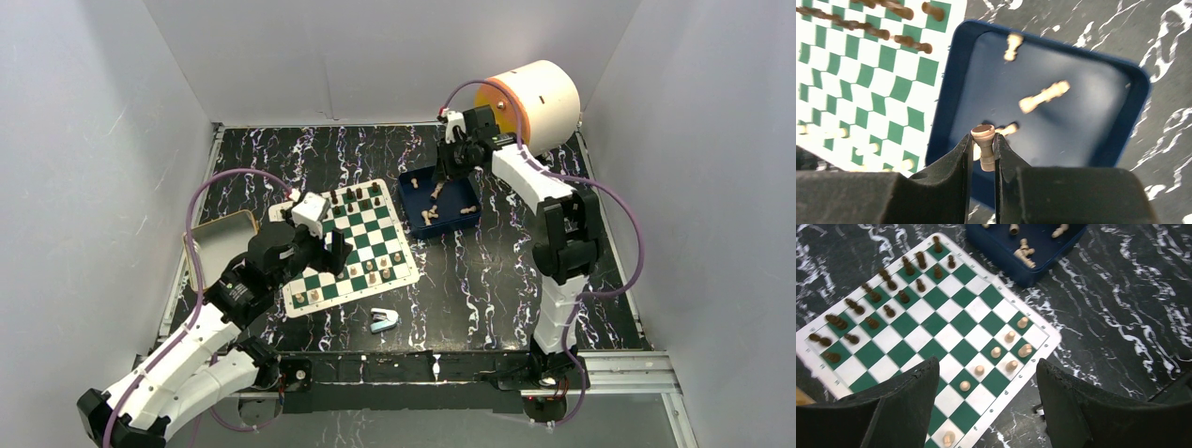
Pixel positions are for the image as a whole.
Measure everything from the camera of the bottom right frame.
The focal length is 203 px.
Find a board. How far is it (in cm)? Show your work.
Pixel: (936, 336)
Edges: (858, 287), (1003, 409)
Apparent span = √((1003 − 858)² + (409 − 287)²) = 189 px
True span ≈ 33.3 cm
Distance from the camera = focal length × true span / apparent span = 203 × 33.3 / 189 = 35.8 cm
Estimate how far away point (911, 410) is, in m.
0.10
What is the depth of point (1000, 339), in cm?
36.1
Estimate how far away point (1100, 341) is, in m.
0.38
